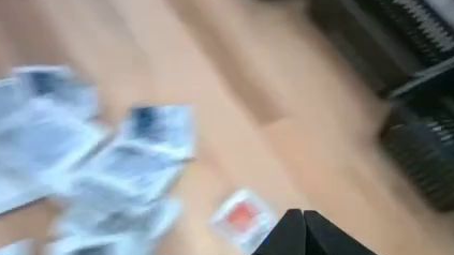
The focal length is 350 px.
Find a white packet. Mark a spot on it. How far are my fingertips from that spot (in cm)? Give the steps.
Where the fingertips would meet: at (303, 223), depth ≈ 10.9 cm
White packet: at (50, 83), depth ≈ 23.5 cm
Ahead = object depth - fingertip depth = 23.5 - 10.9 = 12.6 cm
Right of the fingertips ≈ -15.9 cm
Down from the fingertips ≈ -7.3 cm
Distance = √(ahead² + right² + down²) = √(12.6² + (-15.9)² + (-7.3)²) = 21.6 cm
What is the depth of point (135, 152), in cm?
22.9
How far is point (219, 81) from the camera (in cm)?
29.0
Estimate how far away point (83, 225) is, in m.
0.189
